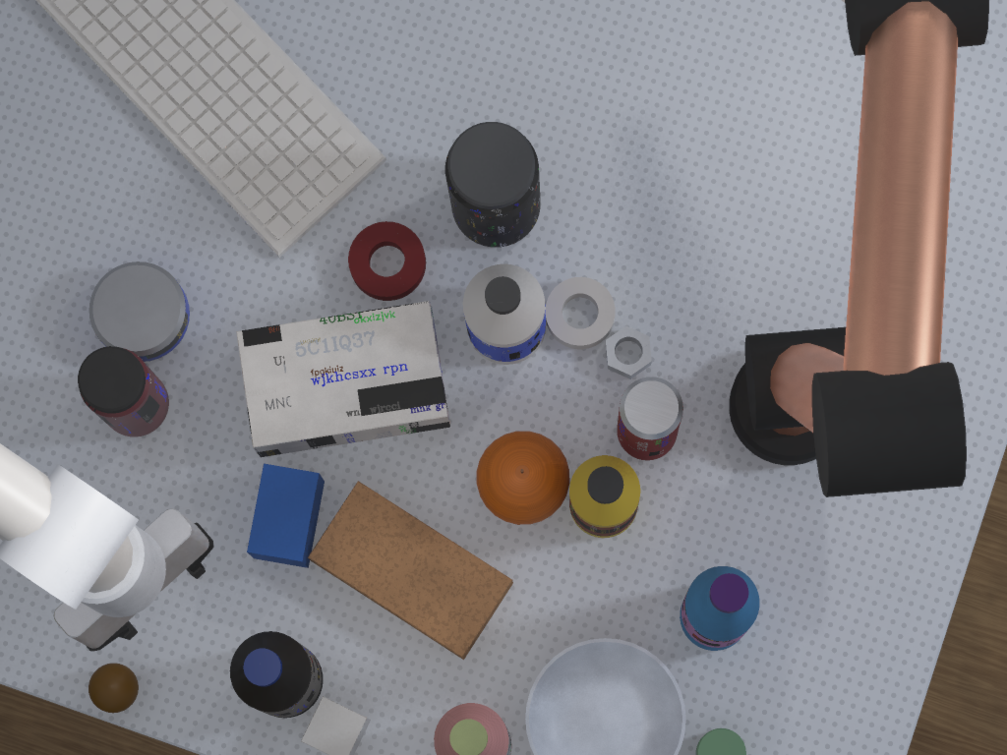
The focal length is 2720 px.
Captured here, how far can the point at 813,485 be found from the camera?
2.374 meters

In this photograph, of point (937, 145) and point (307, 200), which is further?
point (307, 200)

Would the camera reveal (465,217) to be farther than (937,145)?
Yes

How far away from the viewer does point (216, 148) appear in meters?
2.421

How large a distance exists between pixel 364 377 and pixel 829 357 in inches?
19.19

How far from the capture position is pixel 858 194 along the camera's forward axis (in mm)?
1778

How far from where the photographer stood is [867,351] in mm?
1715

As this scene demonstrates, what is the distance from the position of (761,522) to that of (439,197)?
40.7 centimetres

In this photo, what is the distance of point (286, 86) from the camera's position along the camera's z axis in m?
2.429

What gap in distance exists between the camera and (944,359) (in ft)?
7.841

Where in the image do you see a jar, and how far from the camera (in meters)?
[494,184], 2.269 meters

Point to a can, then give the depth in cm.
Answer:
[649, 418], 225.2 cm

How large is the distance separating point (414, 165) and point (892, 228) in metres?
0.769

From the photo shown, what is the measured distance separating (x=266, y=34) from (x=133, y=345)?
1.011ft

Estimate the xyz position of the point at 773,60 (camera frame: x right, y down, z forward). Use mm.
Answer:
(242, -285, 2439)

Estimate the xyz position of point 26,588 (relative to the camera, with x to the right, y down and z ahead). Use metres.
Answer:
(-0.418, 0.184, 2.376)

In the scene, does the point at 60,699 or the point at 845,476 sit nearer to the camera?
the point at 845,476

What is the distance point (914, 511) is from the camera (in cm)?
236.8

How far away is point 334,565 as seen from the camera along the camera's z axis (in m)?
2.339
